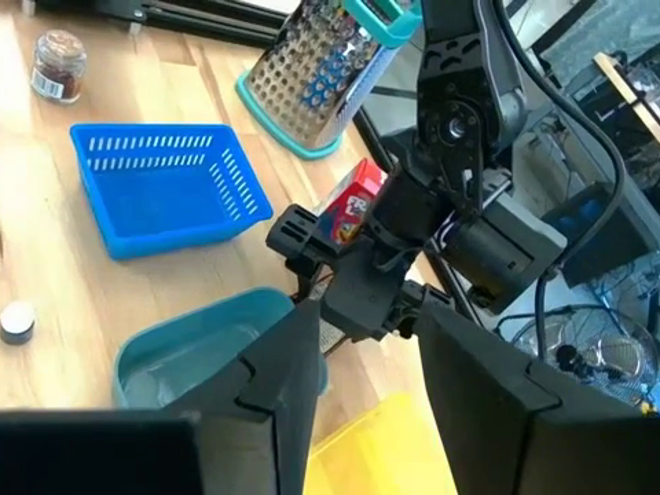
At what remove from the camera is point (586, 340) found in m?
1.740

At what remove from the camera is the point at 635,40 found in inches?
151.67

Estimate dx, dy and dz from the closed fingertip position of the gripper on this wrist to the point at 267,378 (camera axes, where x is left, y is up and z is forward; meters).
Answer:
(0.020, -0.002, -0.042)

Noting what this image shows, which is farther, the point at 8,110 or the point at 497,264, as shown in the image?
the point at 8,110

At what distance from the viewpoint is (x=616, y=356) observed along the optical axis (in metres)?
1.610

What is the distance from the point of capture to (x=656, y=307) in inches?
124.85

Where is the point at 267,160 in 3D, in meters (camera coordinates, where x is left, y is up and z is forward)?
(0.077, 0.108, 0.550)

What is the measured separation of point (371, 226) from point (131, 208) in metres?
0.228

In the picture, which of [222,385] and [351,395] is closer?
[222,385]

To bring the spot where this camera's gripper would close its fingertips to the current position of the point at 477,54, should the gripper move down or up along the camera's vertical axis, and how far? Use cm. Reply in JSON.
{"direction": "up", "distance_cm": 13.7}

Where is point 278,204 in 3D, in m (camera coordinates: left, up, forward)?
(0.060, 0.051, 0.523)

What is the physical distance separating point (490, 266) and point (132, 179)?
0.333 m

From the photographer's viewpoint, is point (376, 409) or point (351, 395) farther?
point (351, 395)

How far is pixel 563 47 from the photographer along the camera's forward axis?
4.488 meters

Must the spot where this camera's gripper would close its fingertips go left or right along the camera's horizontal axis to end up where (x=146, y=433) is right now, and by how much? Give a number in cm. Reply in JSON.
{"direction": "left", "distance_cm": 2.5}

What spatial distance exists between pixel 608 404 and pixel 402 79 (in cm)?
305.3

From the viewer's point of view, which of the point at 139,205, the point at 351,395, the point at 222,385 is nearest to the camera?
the point at 222,385

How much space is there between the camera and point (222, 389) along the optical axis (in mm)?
64

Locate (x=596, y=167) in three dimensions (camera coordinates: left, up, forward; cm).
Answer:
(-175.2, 53.0, 291.1)

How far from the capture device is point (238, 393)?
63 millimetres

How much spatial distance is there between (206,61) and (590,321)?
1813mm

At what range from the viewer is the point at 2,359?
304 millimetres

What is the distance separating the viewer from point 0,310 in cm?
31.7

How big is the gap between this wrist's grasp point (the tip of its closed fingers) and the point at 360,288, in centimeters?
23.7

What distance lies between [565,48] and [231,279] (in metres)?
5.144

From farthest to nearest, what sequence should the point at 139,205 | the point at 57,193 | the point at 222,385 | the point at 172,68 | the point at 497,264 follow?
the point at 172,68
the point at 139,205
the point at 57,193
the point at 497,264
the point at 222,385

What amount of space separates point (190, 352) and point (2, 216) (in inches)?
7.17
